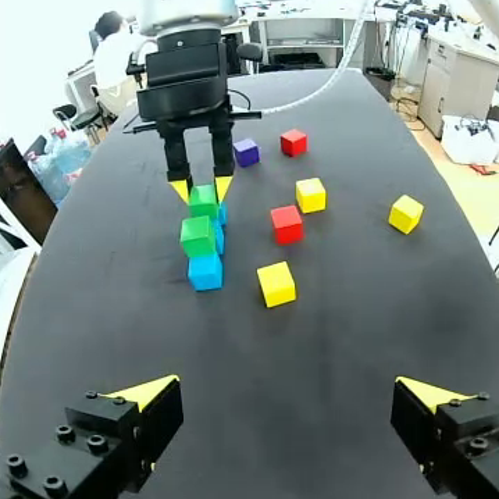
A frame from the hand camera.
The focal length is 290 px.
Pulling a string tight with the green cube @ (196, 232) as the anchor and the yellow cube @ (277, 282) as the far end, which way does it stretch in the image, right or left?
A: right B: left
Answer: A
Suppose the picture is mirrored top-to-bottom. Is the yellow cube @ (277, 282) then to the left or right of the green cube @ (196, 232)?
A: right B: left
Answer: A
